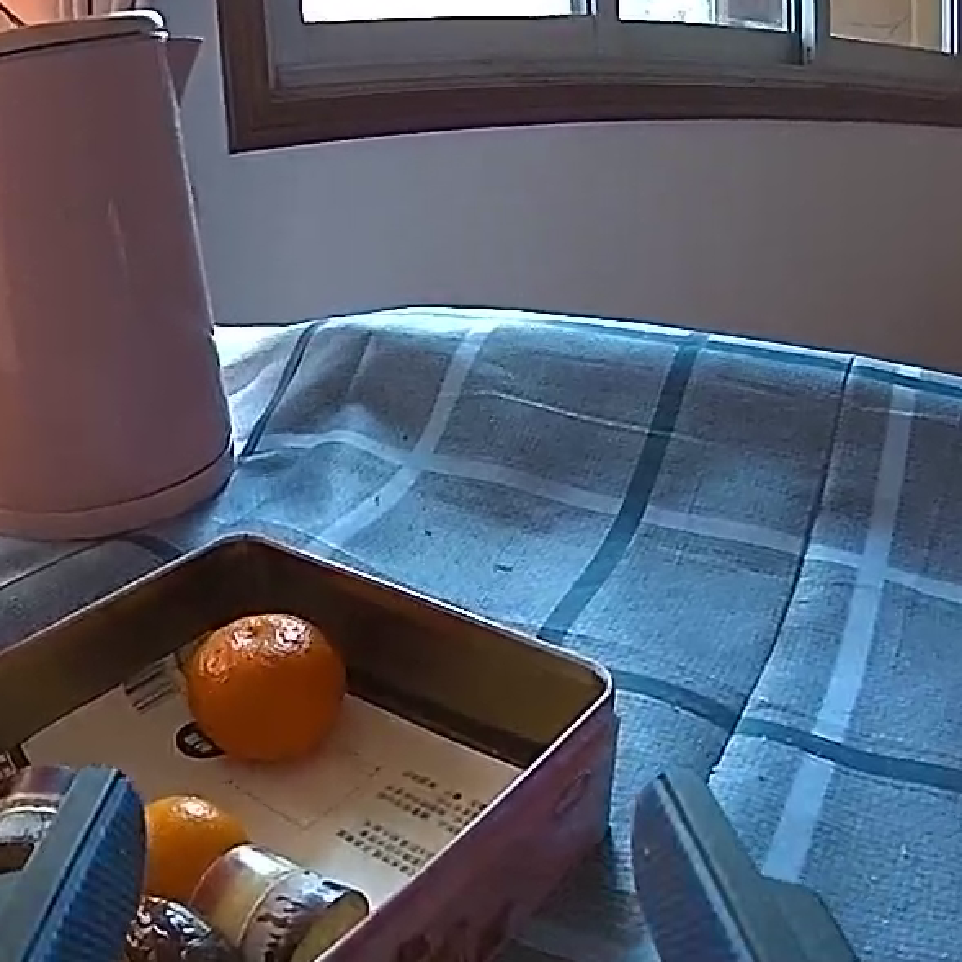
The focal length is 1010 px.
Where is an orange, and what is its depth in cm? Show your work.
Location: (268, 681)
Endpoints: (187, 687), (345, 687)
Span in the image = 345 - 187 = 158 px
Actual span: about 4.8 cm
Distance = focal length * actual span / span in the image = 1010 * 4.8 / 158 = 30.7 cm
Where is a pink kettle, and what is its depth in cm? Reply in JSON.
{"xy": [77, 394], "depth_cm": 42.8}
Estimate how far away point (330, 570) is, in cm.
31.4
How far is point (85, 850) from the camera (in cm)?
10.1
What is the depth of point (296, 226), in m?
1.221
